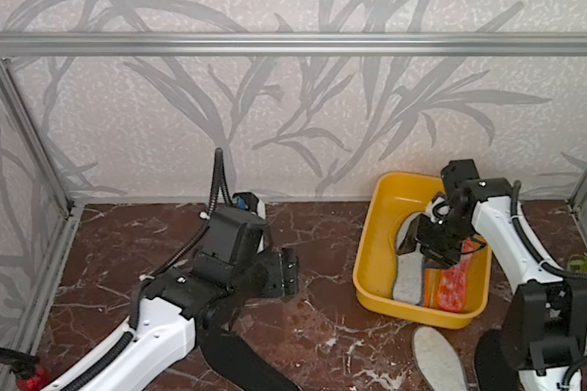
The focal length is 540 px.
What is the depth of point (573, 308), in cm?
69.4
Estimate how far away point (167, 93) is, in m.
1.054
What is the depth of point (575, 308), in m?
0.695
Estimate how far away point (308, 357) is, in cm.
98.3
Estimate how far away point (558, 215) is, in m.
1.215
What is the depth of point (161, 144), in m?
1.148
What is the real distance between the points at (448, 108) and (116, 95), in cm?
66.1
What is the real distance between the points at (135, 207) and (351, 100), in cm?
53.5
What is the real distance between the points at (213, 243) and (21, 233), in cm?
67.7
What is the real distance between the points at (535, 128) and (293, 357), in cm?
69.0
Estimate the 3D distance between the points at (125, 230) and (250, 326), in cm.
38.0
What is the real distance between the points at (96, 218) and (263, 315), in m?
0.457
